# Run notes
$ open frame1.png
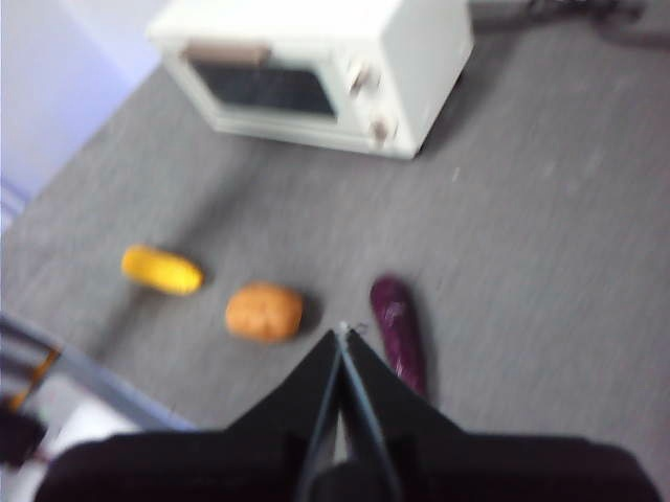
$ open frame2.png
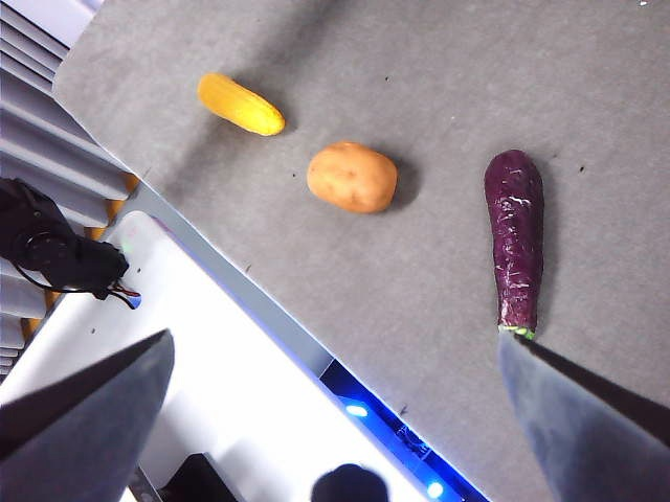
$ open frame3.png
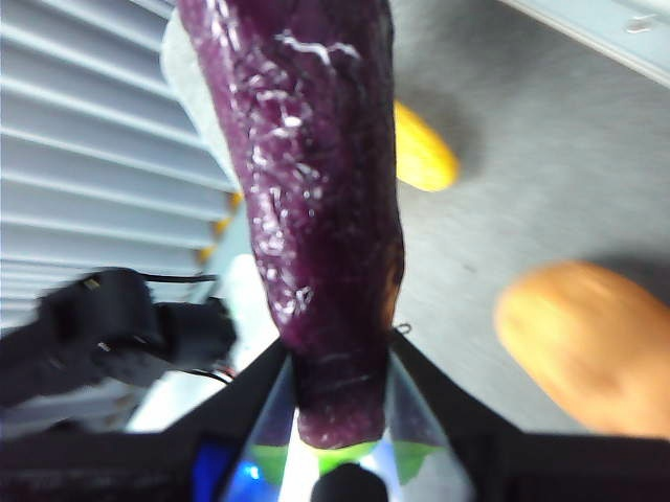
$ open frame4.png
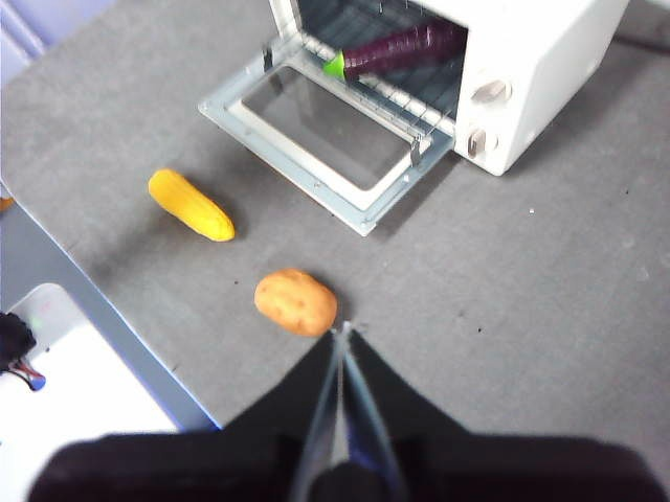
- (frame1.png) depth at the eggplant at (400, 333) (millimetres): 459
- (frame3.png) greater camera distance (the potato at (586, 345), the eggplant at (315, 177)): potato
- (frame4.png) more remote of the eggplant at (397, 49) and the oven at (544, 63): eggplant
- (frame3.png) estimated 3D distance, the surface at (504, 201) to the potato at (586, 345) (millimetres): 110
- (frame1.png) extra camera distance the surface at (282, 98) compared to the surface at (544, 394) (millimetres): 207
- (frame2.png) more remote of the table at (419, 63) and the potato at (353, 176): table
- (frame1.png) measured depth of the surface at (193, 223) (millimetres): 696
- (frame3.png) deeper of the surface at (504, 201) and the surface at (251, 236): surface at (504, 201)
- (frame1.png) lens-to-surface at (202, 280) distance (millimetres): 626
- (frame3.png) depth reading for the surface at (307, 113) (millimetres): 80
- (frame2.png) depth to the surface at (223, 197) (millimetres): 549
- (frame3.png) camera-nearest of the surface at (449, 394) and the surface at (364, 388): surface at (449, 394)
